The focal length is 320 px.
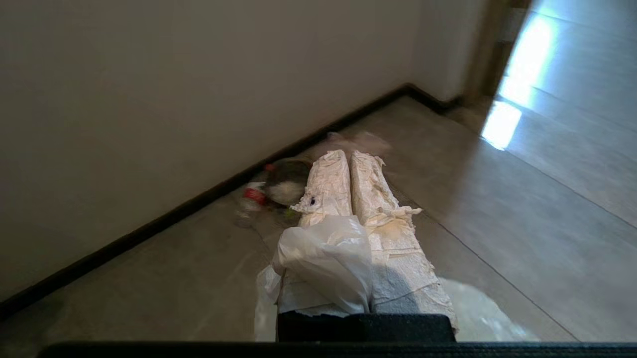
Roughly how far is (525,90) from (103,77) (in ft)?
4.56

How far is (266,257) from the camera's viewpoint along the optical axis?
0.86m

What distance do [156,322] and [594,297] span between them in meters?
1.01

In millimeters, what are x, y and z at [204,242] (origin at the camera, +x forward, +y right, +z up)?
(899, -320, -171)

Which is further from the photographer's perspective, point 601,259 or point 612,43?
point 612,43

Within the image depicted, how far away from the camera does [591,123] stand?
1099 mm

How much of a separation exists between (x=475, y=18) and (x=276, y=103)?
2.162ft

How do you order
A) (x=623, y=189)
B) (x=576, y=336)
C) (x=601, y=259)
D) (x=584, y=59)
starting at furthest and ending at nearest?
(x=584, y=59) → (x=623, y=189) → (x=601, y=259) → (x=576, y=336)

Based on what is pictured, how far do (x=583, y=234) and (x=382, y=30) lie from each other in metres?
0.80

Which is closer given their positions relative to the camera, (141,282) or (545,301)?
(545,301)

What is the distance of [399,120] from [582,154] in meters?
0.58

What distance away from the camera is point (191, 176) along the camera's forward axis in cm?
90.0

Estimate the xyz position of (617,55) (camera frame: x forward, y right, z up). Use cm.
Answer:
(137.0, 129.1, 54.4)

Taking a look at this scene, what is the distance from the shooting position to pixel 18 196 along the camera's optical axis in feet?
2.19

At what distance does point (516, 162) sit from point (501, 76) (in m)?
0.36

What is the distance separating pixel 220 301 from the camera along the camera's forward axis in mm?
784

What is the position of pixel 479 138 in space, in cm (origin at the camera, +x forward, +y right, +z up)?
(108.8, 54.8, 14.6)

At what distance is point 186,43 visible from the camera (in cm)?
68.6

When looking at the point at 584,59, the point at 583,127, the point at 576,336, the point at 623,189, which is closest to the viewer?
the point at 576,336

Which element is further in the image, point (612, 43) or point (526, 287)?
point (612, 43)

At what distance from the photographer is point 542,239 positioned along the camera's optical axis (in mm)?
823

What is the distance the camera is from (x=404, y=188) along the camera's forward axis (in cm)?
96.9

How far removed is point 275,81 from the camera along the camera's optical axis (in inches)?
34.62
